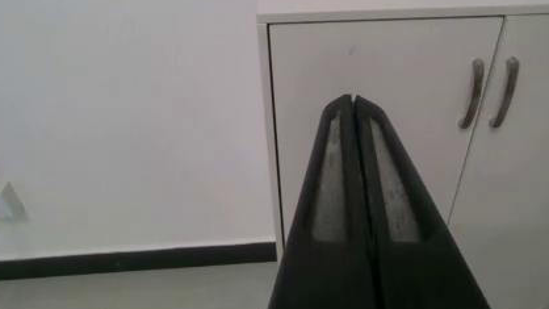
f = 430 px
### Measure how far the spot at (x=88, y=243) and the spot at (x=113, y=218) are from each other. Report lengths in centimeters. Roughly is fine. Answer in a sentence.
It's about 10 cm.

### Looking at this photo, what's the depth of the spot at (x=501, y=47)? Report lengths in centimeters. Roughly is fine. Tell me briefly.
Roughly 40 cm from the viewpoint.

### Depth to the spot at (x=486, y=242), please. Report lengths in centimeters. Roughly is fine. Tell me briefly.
Roughly 61 cm.

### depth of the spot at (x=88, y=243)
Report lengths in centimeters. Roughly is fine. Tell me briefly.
Looks like 96 cm.

